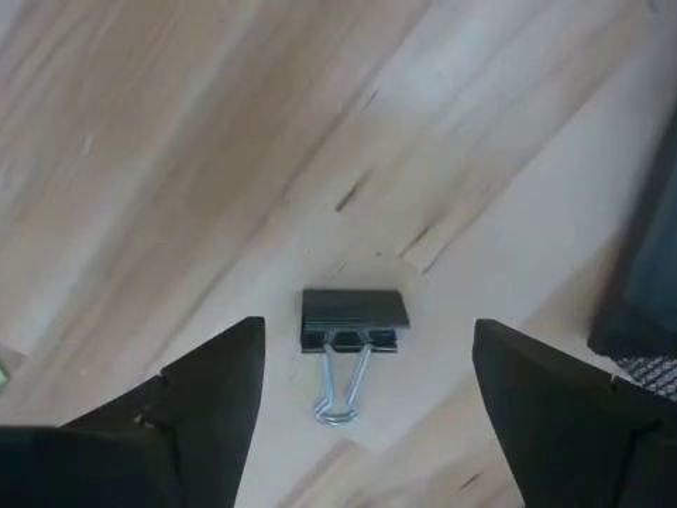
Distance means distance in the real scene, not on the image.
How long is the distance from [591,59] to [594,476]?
0.114 meters

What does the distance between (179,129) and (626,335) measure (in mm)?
169

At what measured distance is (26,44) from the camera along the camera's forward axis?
110 millimetres

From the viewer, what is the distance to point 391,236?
0.145 m

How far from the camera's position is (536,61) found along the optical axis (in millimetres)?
129

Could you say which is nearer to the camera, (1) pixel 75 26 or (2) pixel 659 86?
(1) pixel 75 26

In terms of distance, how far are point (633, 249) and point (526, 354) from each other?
3.96 inches

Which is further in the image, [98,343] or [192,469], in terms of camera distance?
[98,343]

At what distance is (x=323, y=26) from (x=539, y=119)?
0.224 ft

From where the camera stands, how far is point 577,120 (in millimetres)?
138

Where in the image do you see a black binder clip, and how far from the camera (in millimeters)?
(354, 323), 142 millimeters

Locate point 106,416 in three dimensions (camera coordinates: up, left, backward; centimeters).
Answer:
(-2.2, 3.1, -6.0)

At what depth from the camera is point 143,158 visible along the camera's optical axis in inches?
4.91

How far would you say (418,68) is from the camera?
0.411 feet

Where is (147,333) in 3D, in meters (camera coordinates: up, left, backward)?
(-0.026, 0.062, -0.147)

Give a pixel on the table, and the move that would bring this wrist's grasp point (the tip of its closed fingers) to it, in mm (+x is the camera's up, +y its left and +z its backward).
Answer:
(158, 157), offset (46, 57, -16)

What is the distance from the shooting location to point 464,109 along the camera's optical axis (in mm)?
132

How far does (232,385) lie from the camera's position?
0.260 ft
